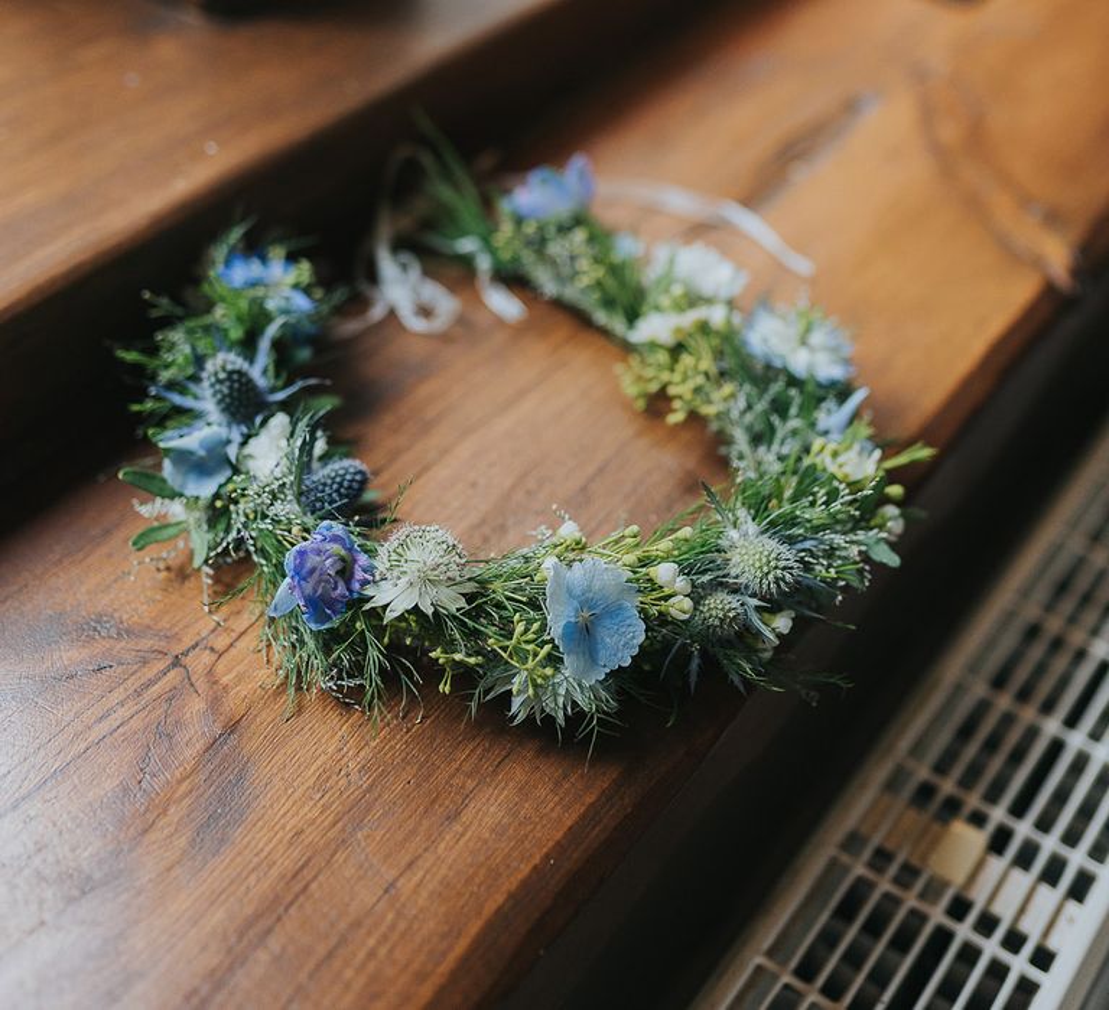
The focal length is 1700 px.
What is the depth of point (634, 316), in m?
0.549
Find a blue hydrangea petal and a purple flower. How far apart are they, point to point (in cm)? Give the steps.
Blue hydrangea petal: pixel (592, 618), depth: about 43.2 cm
Purple flower: pixel (322, 576), depth: about 43.3 cm
Difference in the image plane: about 7.0 cm
Depth difference = 43.3 - 43.2 = 0.1 cm
Straight-line distance = sqrt(difference in the image plane^2 + depth difference^2) = sqrt(7.0^2 + 0.1^2) = 7.0 cm
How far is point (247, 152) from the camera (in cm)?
54.3
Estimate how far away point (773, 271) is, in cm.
58.0
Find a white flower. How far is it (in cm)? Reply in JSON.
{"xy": [420, 572], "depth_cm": 43.5}
